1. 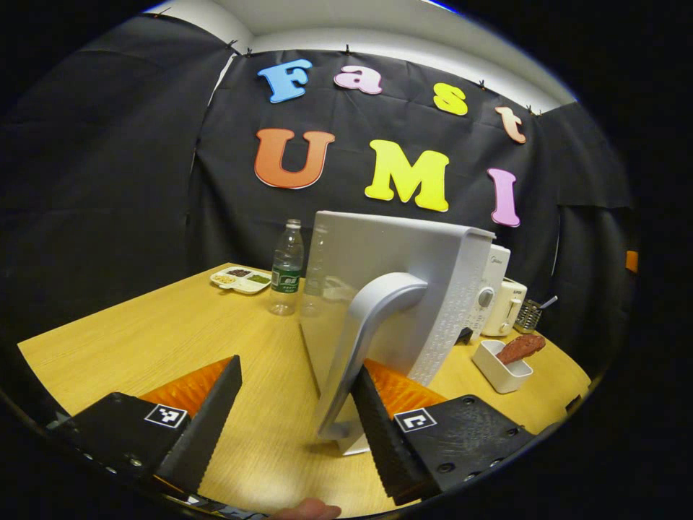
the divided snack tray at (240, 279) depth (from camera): 55 cm
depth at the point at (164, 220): 62 cm
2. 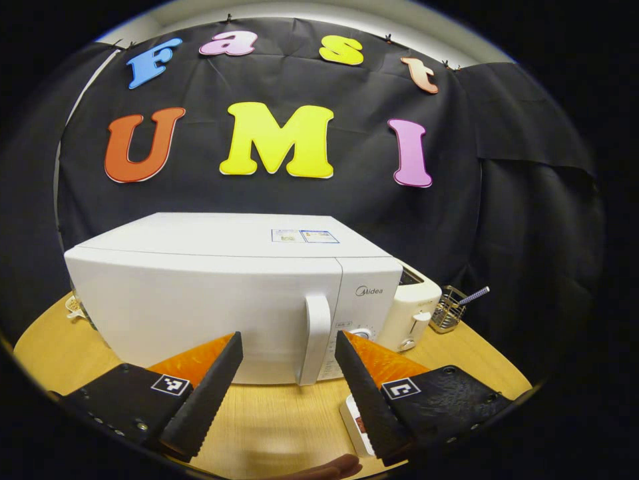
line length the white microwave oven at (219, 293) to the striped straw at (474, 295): 49 cm
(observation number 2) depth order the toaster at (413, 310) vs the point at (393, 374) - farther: The toaster at (413, 310)
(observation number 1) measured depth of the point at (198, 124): 62 cm
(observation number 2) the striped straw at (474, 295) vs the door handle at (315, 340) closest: The door handle
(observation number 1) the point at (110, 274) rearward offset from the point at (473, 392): 17 cm
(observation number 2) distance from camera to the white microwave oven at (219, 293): 17 cm
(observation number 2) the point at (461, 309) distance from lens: 39 cm
